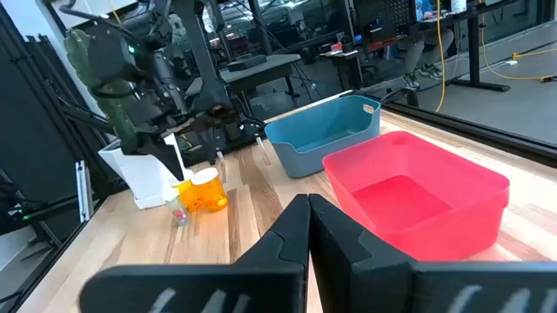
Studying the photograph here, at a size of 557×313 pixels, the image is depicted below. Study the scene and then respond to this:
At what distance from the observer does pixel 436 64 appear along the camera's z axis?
3268 millimetres

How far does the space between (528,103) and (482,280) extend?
3004 millimetres

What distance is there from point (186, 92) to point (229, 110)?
0.071m

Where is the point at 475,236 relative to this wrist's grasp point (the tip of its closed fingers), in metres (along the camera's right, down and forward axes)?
(0.166, 0.056, 0.150)

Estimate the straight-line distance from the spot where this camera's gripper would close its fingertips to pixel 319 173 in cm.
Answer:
39.6

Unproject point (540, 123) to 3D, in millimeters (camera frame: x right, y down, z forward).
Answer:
(1788, -232, 1955)

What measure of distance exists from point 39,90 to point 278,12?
324.3 cm

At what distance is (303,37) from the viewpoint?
346.9cm

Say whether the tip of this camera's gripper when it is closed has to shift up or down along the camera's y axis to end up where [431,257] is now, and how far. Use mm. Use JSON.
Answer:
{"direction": "down", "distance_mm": 75}

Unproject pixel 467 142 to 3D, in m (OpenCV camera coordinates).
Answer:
(0.293, -0.024, 0.449)

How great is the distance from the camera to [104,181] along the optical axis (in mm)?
708

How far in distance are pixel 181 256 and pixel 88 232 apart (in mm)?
295

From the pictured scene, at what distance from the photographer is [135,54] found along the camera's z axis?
381 mm

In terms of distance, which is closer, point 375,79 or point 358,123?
point 358,123

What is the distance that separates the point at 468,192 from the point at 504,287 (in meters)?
0.313

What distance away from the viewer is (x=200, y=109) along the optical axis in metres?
0.441

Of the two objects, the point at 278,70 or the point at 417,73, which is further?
the point at 417,73

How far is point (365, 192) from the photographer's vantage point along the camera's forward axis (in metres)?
0.410

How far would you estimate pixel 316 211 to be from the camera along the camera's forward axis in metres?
0.087

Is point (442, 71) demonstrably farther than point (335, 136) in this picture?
Yes

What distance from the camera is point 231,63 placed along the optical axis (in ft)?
3.994

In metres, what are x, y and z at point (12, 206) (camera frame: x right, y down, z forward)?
(-0.686, 0.125, 0.702)

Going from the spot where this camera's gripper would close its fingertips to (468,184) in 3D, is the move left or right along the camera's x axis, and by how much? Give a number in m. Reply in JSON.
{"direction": "right", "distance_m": 0.184}

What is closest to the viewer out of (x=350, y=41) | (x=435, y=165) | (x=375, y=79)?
(x=435, y=165)

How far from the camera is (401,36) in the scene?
231.4cm

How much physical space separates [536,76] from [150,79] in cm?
353.1

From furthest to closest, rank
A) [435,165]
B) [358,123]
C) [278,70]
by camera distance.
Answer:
[278,70] > [358,123] > [435,165]
